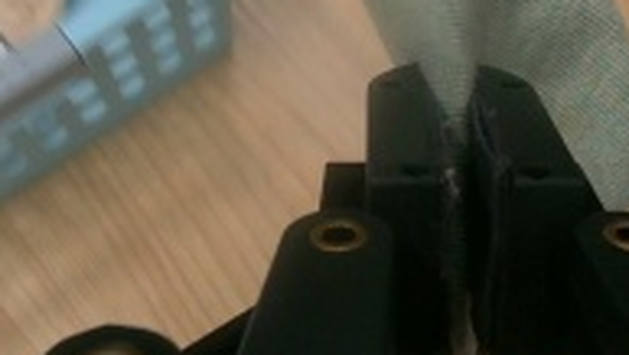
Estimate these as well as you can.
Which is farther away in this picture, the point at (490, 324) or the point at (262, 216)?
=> the point at (262, 216)
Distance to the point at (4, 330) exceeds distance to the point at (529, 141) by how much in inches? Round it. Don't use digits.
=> six inches
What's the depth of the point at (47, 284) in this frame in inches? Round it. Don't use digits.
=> ten inches
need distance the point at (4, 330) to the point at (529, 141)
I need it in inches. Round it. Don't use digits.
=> eight inches
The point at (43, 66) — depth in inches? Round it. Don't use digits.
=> seven inches
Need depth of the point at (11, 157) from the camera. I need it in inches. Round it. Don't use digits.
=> nine inches
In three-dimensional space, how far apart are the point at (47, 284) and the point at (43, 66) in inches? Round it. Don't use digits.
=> four inches
